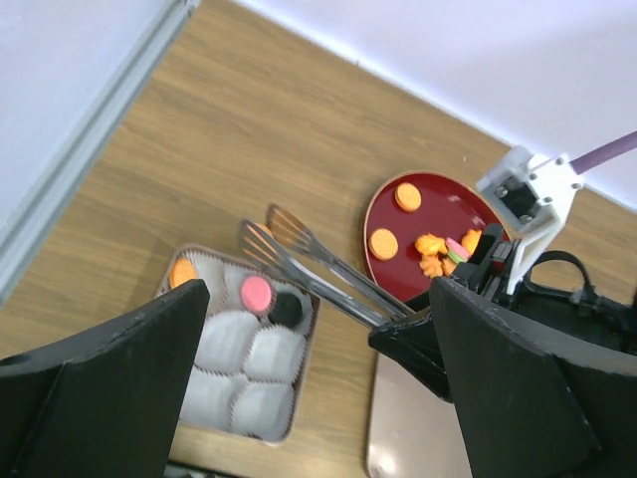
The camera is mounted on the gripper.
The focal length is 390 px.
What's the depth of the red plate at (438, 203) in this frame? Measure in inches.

26.7 in.

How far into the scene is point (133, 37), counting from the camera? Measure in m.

0.593 m.

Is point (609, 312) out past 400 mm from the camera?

No.

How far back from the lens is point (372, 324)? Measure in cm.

30.0 cm.

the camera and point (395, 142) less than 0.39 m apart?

No.

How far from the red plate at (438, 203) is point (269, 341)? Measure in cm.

39.0 cm.

